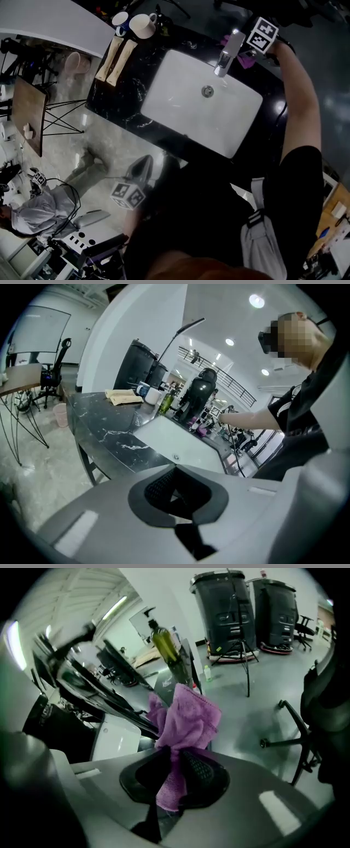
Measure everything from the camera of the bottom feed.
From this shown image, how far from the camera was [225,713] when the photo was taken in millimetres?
620

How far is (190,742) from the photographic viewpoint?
102 millimetres

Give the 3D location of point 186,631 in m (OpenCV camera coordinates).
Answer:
(0.096, -0.668, 0.590)

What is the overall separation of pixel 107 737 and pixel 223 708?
0.776 meters

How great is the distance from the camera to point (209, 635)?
72.8 cm

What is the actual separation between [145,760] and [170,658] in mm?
274

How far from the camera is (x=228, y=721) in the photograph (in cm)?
58.0

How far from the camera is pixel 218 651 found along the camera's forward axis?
0.811 meters

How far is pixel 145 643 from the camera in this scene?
2.387 metres

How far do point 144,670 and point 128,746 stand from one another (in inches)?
12.26

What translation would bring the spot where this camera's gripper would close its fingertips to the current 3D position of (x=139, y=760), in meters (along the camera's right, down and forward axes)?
(-0.027, -0.002, -0.041)

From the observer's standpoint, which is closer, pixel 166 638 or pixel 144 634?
pixel 166 638

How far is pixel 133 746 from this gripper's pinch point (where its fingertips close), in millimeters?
127

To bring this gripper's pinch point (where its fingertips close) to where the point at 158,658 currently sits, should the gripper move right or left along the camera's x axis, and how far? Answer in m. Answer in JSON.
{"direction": "left", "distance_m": 0.073}

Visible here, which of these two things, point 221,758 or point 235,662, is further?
point 235,662

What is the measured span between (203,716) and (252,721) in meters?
0.686

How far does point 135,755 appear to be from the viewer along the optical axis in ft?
0.239

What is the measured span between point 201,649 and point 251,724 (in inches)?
54.35

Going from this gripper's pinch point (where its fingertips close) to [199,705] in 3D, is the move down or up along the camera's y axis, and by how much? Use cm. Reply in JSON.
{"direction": "up", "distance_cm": 5.4}

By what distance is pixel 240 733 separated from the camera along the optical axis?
1.655 ft

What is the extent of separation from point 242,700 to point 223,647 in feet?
2.131

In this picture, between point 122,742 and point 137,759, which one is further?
point 122,742

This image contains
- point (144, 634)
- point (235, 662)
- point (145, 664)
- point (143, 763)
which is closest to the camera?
point (143, 763)

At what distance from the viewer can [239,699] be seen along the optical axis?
627mm

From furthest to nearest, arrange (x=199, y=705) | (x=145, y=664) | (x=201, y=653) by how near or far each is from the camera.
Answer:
1. (x=201, y=653)
2. (x=145, y=664)
3. (x=199, y=705)

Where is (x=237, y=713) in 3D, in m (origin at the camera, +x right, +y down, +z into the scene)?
(0.497, 0.064, 0.582)

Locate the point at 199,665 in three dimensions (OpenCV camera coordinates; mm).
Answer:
(261, -464, 875)
